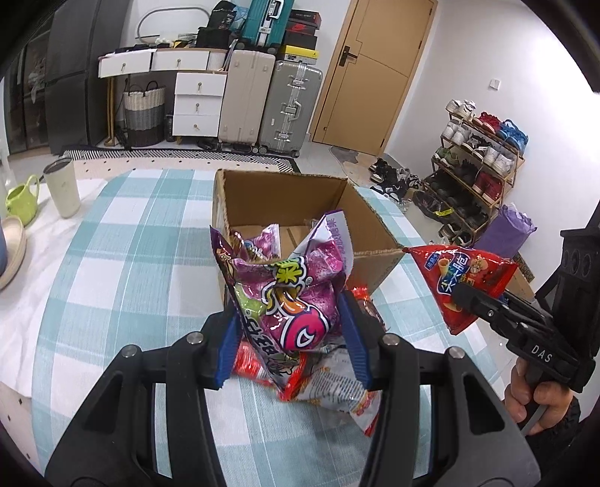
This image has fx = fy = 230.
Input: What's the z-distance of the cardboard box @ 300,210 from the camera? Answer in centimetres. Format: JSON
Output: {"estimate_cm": 45.5}
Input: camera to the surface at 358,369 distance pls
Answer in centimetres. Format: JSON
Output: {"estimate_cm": 7.2}
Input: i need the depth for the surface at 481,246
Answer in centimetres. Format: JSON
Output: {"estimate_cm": 151.4}
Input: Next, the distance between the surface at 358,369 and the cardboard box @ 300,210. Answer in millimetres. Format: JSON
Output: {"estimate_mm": 396}
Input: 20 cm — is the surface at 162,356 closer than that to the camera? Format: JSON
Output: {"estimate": true}
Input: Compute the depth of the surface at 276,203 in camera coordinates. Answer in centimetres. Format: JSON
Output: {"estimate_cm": 42.9}
